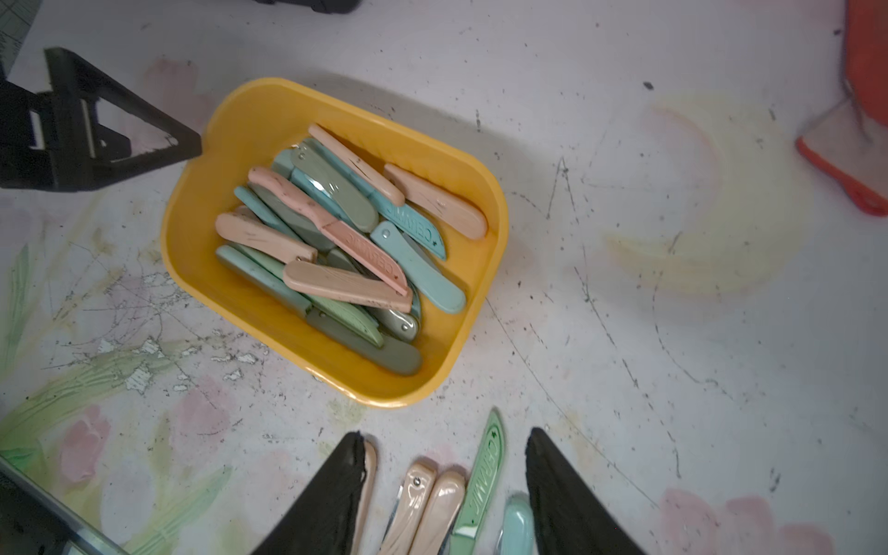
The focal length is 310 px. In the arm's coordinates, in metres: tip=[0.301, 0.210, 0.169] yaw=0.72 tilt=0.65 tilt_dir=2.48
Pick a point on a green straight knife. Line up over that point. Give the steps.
Green straight knife: pixel (488, 459)
Where the gripper would land: (469, 378)
Offset right in the image ~ 0.014 m
Offset up in the image ~ -0.054 m
Image right, in the arm's axes = (cos(yaw), sin(yaw)) = (cos(0.72), sin(0.72)) = (0.752, 0.659)
Image up, in the arm's axes = (-sin(yaw), cos(yaw)) = (-0.659, 0.752)
Move = offset right * image right + offset up * image up = 0.014 * (0.752, 0.659) + (-0.054) * (-0.659, 0.752) = (0.046, -0.031) m
Goal = tip + move = (0.301, 0.210) + (0.046, -0.031) = (0.347, 0.179) m
Length of the move = sqrt(0.046**2 + (-0.031)**2) = 0.055 m
Already lined up (within 0.02 m)? 0.055 >= 0.02, so no
